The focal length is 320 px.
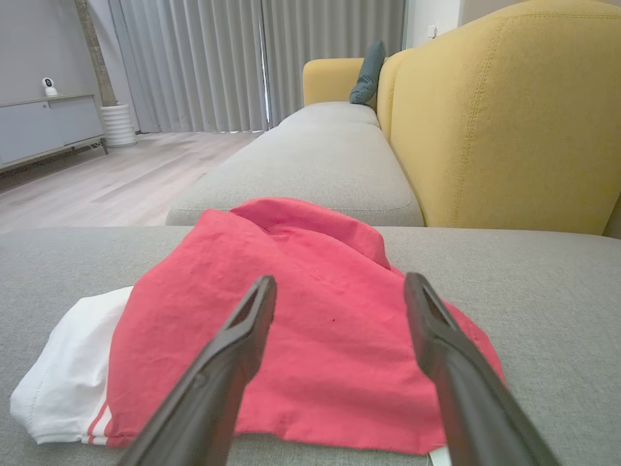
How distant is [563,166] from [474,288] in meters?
0.36

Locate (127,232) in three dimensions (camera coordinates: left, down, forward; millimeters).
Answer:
(275, -1, 500)

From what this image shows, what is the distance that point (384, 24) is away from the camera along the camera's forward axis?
329.5cm

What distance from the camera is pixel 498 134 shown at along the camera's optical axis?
0.50 meters

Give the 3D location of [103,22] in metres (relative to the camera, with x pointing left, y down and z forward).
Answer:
(2.067, -2.095, 3.402)

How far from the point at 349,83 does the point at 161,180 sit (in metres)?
1.62

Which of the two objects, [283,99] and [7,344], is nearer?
[7,344]

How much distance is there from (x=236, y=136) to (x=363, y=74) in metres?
1.71

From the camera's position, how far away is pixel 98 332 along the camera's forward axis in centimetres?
24.9

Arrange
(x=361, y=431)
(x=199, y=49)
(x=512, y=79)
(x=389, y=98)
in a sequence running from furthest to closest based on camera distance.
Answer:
(x=199, y=49)
(x=389, y=98)
(x=512, y=79)
(x=361, y=431)

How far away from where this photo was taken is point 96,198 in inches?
74.21

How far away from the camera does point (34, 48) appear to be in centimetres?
266.6

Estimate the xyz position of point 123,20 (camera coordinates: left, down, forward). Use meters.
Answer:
(1.947, -2.221, 3.563)

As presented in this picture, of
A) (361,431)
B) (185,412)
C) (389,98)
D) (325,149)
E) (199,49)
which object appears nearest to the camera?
(185,412)

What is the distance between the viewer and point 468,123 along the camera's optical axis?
516 mm

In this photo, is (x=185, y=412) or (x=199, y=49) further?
(x=199, y=49)

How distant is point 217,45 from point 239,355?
4131 mm

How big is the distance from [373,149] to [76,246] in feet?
2.69

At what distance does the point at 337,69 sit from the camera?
8.709ft

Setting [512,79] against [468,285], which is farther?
[512,79]

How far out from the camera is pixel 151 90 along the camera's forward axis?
3837mm

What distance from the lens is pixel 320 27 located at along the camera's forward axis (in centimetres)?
338.8

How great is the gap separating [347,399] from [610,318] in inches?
10.05
